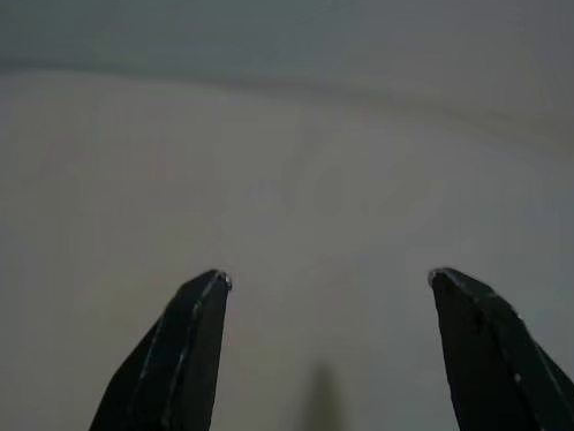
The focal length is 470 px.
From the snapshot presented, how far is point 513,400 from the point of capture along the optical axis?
7.0 cm

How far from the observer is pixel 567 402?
65mm

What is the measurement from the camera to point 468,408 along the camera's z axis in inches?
3.30

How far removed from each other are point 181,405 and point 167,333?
12mm

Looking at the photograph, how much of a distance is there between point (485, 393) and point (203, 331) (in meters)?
0.050

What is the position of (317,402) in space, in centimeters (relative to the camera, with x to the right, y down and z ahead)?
(0.9, 5.5, 13.5)

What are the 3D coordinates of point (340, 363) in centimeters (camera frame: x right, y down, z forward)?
(1.7, 4.6, 14.3)

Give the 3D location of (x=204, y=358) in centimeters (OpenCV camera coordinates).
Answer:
(-1.5, 2.6, 8.5)

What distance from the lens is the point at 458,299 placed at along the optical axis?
9.1 centimetres

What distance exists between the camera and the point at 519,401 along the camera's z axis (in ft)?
0.223

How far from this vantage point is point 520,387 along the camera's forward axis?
2.68 inches

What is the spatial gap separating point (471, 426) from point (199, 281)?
0.190 feet

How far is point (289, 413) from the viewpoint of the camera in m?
0.132

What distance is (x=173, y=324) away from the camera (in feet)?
0.261

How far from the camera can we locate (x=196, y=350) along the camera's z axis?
0.079 m
